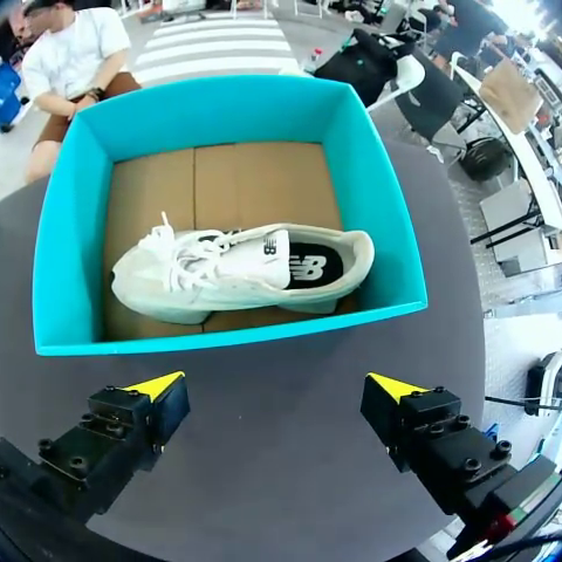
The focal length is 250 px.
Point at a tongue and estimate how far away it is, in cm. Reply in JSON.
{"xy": [261, 258], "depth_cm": 21.2}
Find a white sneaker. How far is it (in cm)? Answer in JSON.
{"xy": [178, 278], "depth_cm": 22.0}
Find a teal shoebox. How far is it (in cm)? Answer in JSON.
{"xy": [168, 117], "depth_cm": 25.3}
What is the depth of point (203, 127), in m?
0.29
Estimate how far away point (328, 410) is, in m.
0.31
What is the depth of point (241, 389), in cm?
29.6
